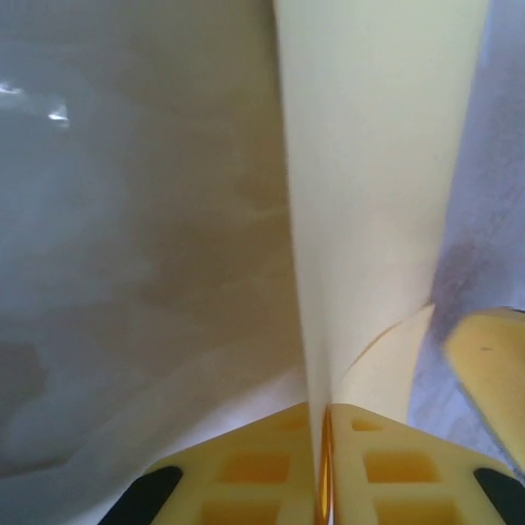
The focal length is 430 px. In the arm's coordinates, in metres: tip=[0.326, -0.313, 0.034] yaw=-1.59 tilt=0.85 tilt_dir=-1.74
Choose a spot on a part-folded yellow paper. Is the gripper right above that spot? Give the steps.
Part-folded yellow paper: at (377, 71)
Spot straight below the gripper: (272, 379)
Gap right in the picture ≈ 0.038 m
Gap up in the picture ≈ 0.065 m
Picture right, in the arm's axes = (cos(yaw), sin(yaw)) = (cos(-1.59), sin(-1.59)) = (-0.019, -1.000)
Picture up, in the arm's axes = (-sin(yaw), cos(yaw)) = (1.000, -0.019)
Move = gap right · picture right + gap up · picture up = 0.038 · (-0.019, -1.000) + 0.065 · (1.000, -0.019) = (0.064, -0.039) m
Goal = tip + move = (0.326, -0.313) + (0.064, -0.039) = (0.390, -0.352) m
Distance to move = √(0.064² + (-0.039)²) = 0.075 m
Lined up (within 0.02 m)? 0.075 ≥ 0.02, so no
